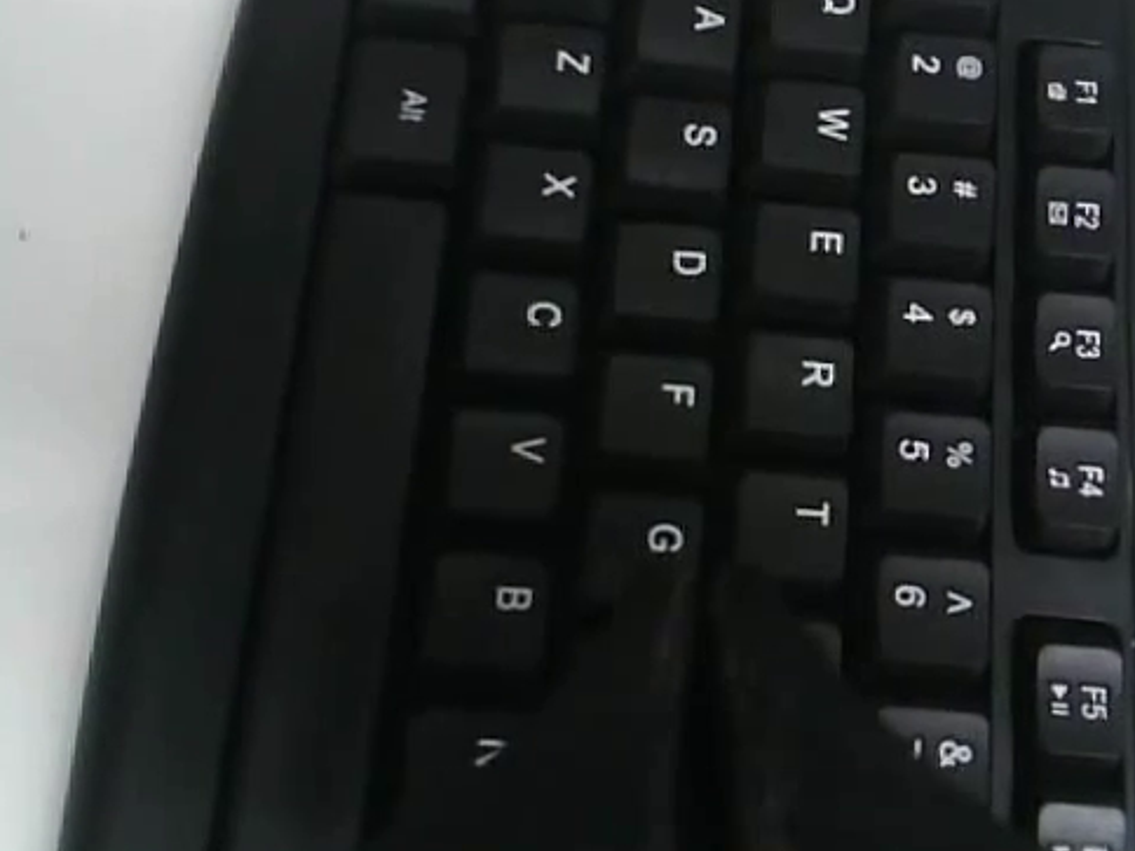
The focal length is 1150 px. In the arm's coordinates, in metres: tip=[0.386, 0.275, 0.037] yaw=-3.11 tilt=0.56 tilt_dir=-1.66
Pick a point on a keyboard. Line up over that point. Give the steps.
Keyboard: pixel (699, 221)
Spot straight below the gripper: (680, 692)
Gap right in the picture ≈ 0.002 m
Gap up in the picture ≈ 0.064 m
Picture right, in the arm's axes = (cos(yaw), sin(yaw)) = (cos(-3.11), sin(-3.11)) = (-1.000, -0.032)
Picture up, in the arm's axes = (-sin(yaw), cos(yaw)) = (0.032, -1.000)
Move = gap right * picture right + gap up * picture up = 0.002 * (-1.000, -0.032) + 0.064 * (0.032, -1.000) = (0.000, -0.064) m
New position = tip + move = (0.386, 0.275) + (0.000, -0.064) = (0.386, 0.211) m
Length of the move = sqrt(0.000^2 + (-0.064)^2) = 0.064 m
Already lined up (within 0.02 m)? 0.064 >= 0.02, so no
